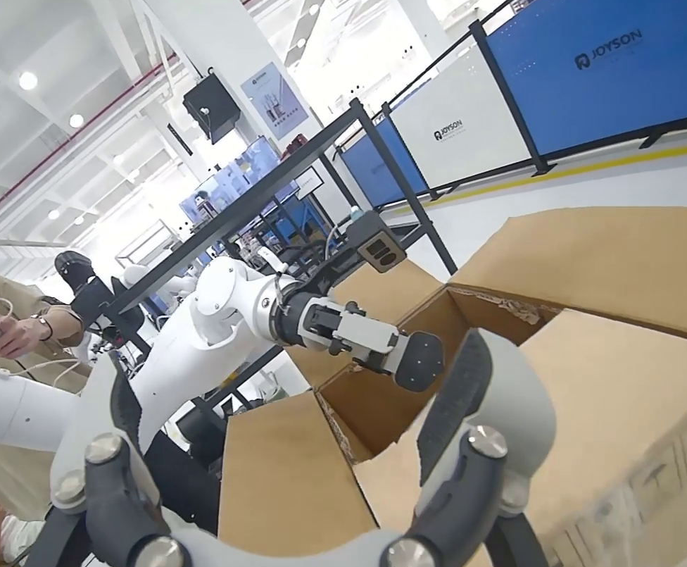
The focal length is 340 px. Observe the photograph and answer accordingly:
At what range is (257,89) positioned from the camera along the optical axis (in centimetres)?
371.6

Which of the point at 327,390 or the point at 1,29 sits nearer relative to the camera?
the point at 327,390

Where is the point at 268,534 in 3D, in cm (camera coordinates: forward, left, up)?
(23.1, 5.5, -18.9)

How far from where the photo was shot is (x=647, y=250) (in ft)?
0.944

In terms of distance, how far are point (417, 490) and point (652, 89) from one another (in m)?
2.726

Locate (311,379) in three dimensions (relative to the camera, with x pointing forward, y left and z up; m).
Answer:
(0.453, 0.046, -0.135)

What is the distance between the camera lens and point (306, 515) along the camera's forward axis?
244mm

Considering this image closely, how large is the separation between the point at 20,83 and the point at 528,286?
590.5 centimetres

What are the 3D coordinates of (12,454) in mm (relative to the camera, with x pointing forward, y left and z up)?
(626, 743, -383)

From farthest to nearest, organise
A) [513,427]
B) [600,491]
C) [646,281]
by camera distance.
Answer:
1. [646,281]
2. [600,491]
3. [513,427]

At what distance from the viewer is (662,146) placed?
6.776ft

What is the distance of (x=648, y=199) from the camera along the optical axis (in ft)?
5.740

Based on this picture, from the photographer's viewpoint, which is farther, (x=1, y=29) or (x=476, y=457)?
(x=1, y=29)

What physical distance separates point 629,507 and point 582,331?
12.1 cm

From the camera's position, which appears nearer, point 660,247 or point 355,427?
point 660,247

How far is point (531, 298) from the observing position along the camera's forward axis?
1.104 feet

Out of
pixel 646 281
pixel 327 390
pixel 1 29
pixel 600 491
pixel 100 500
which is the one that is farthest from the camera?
pixel 1 29

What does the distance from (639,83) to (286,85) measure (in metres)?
3.029

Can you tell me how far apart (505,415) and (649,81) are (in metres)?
2.778

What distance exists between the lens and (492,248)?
0.452 m

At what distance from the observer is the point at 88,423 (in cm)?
7.9

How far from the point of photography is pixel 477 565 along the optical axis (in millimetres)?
179

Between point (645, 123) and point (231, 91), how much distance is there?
3.582 metres
